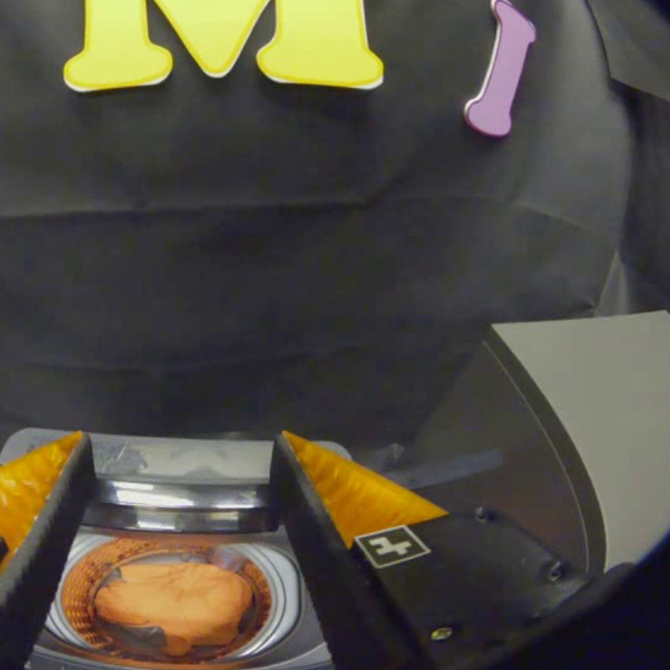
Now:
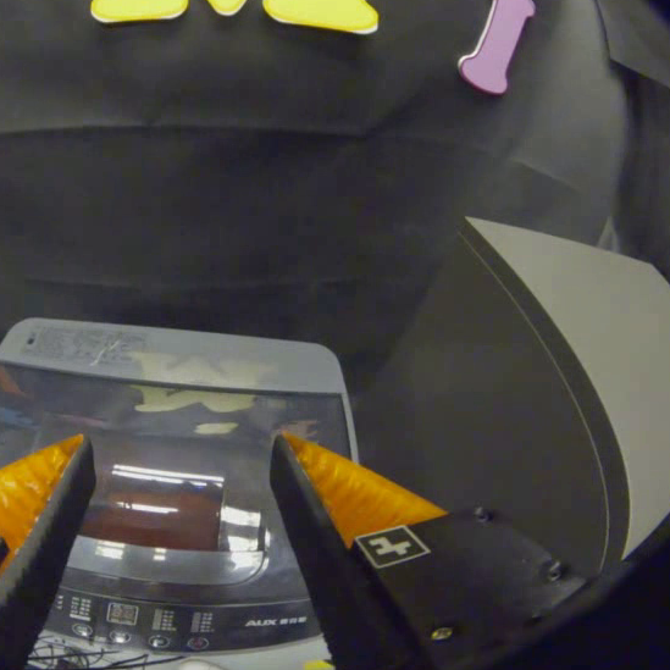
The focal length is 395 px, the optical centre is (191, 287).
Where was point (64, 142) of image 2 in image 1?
[48, 226]
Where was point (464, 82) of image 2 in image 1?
[469, 129]
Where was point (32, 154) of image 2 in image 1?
[15, 239]
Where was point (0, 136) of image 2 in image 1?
out of view
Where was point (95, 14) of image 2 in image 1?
[69, 81]
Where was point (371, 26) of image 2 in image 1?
[376, 79]
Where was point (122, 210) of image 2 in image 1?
[116, 296]
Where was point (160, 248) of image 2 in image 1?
[159, 331]
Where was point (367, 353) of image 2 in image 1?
[377, 410]
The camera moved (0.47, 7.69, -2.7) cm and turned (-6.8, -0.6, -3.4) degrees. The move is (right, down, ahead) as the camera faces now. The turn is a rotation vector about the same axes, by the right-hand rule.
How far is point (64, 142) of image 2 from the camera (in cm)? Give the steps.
Same point in image 1: (48, 226)
Lens distortion: too large to triangulate
Depth ≈ 50.6 cm
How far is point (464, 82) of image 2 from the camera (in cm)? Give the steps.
Same point in image 1: (469, 129)
Lens distortion: too large to triangulate
Depth ≈ 40.8 cm
